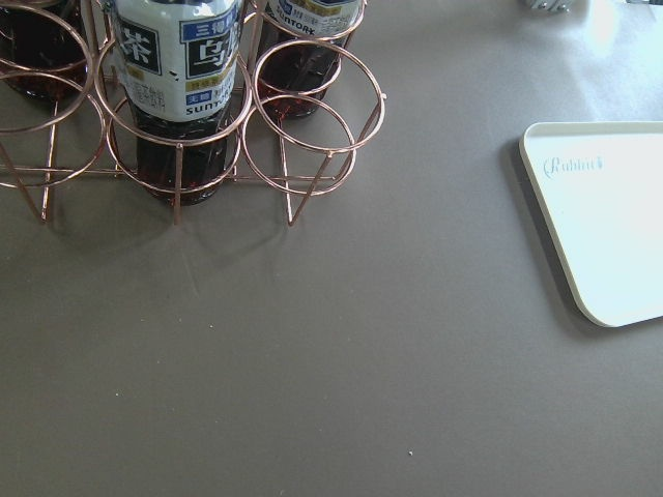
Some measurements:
Okay, the point at [145, 317] versus the point at [371, 268]: which one's closer to the camera?
Answer: the point at [145, 317]
Range to the point at [51, 268], in inches?
Answer: 13.0 inches
What's the camera's distance to the point at [379, 344], in inches?
Answer: 15.1 inches
Please tell me the depth of the point at [289, 332] as seen from the camera. In inches, please.
Answer: 14.4 inches
Find the distance between the point at [304, 66] and the camera. In inches, please.
Answer: 14.2 inches
How far away from the viewer does the point at [140, 271] sit, in inches?
Answer: 13.7 inches
From the point at [51, 268], how far is the point at [304, 66], in inches?
Answer: 9.1 inches
